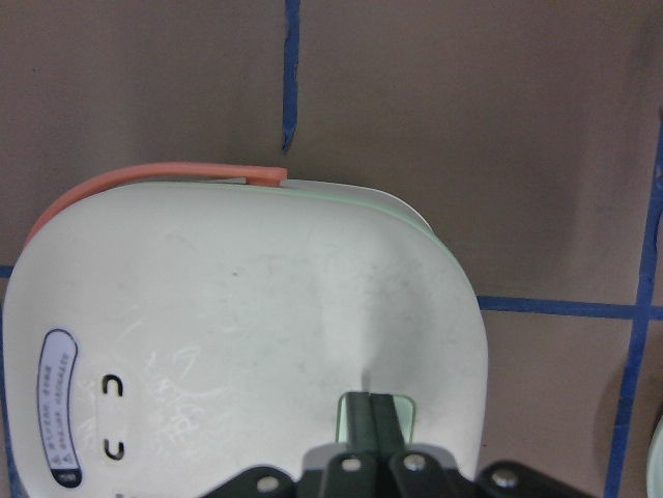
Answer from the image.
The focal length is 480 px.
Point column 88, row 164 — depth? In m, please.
0.354
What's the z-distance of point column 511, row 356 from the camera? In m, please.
0.341
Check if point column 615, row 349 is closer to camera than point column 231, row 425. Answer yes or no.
No.
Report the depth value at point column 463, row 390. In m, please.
0.161
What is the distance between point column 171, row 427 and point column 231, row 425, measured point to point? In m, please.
0.022
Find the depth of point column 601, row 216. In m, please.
0.316
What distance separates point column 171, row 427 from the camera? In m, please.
0.169
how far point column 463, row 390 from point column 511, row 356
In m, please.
0.200
